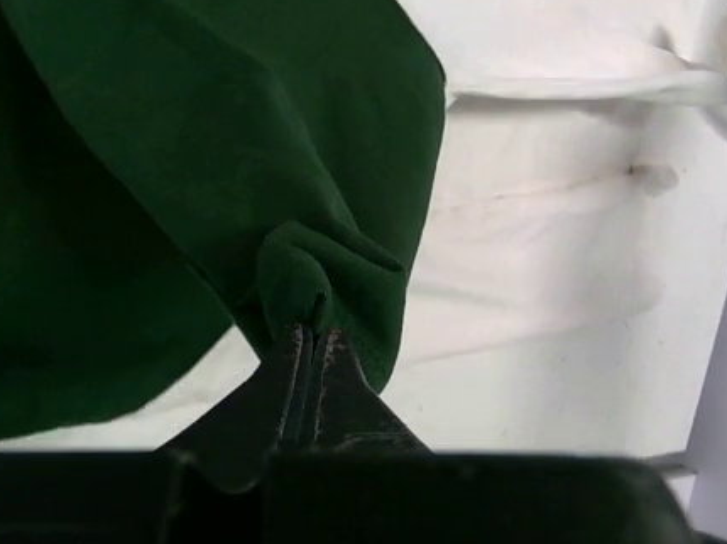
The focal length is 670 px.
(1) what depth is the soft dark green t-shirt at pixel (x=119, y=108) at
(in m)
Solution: Around 0.235 m
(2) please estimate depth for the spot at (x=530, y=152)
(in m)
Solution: Around 0.475 m
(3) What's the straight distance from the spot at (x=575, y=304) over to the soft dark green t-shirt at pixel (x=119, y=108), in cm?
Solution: Around 42.9 cm
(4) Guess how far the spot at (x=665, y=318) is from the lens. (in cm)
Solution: Around 68.8 cm
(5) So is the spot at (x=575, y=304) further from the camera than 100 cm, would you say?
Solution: Nope
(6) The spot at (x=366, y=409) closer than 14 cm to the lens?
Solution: Yep
